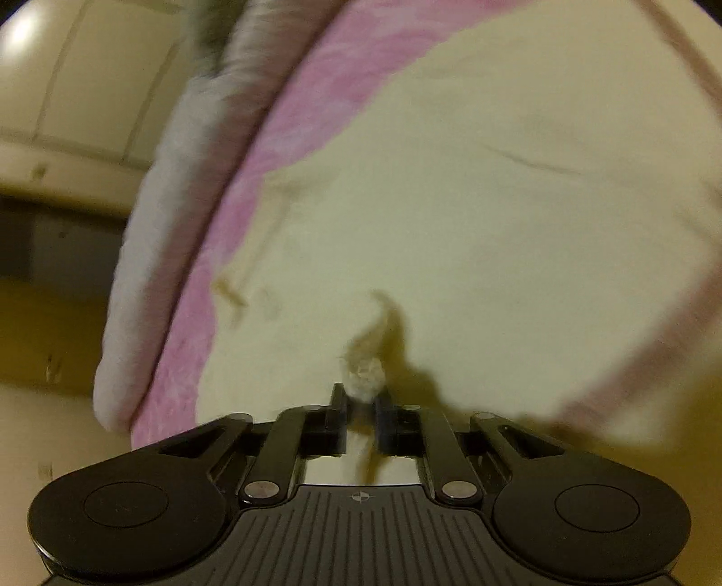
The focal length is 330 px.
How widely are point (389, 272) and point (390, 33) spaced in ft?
0.740

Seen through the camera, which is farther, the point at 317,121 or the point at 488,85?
the point at 317,121

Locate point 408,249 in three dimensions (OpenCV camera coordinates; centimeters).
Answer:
(3.0, -3.4, 17.8)

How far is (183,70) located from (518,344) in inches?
68.65

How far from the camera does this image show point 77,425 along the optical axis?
1365 mm

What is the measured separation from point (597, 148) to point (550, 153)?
0.024 meters

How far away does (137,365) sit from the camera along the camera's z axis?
2.017 ft

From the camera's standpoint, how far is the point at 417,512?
53mm

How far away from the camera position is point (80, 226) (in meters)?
1.856

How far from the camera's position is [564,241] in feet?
0.381

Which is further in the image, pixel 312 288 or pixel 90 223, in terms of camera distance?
pixel 90 223

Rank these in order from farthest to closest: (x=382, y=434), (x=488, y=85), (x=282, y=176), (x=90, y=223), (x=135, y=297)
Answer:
(x=90, y=223) > (x=135, y=297) > (x=282, y=176) > (x=488, y=85) > (x=382, y=434)

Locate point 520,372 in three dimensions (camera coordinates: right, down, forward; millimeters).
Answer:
(68, 24, 123)

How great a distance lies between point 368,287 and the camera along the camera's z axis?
0.619ft

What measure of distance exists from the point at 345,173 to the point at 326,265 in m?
0.069

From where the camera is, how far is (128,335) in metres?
0.561

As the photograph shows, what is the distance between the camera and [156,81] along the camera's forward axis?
1.092m

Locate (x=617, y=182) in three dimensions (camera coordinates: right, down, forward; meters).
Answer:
(0.109, -0.054, 0.098)

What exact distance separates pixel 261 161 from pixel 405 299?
27.1 cm

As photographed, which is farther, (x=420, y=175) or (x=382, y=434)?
(x=420, y=175)

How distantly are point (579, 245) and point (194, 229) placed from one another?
0.474 m

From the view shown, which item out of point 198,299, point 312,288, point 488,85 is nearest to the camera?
point 488,85

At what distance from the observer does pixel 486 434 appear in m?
0.079
